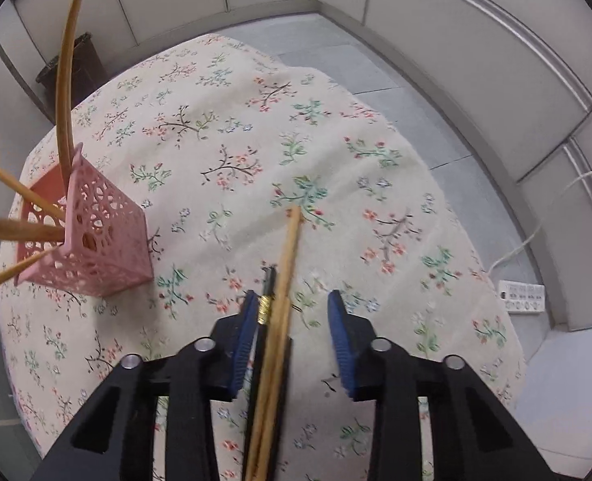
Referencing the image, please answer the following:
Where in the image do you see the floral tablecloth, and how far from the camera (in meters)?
(235, 140), 0.223 meters

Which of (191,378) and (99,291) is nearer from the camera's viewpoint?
(191,378)

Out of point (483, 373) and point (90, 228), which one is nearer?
point (90, 228)

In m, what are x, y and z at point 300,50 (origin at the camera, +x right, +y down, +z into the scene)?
(0.018, -0.665, 0.691)

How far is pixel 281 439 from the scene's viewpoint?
0.143 metres

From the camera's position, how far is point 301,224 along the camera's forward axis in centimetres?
19.5

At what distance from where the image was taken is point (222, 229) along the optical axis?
191 millimetres

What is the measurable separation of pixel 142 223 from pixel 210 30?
1080 millimetres

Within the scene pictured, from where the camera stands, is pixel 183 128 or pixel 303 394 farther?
pixel 183 128

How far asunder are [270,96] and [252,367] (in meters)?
0.262

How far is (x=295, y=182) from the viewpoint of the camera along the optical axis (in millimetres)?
201

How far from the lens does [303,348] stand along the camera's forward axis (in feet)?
0.545

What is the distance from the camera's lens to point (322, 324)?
0.171m

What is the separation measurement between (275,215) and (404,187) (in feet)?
0.379

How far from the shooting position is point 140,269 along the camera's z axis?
0.167 m

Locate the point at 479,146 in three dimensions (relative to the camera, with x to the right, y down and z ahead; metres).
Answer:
(0.498, -0.251, 0.508)

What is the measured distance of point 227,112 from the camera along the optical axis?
0.765 feet

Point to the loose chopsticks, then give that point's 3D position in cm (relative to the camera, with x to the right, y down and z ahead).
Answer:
[274, 336], at (-1.5, 6.7, 16.6)

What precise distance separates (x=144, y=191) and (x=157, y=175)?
0.020 meters

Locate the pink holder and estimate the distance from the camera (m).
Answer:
[99,247], 0.118 m
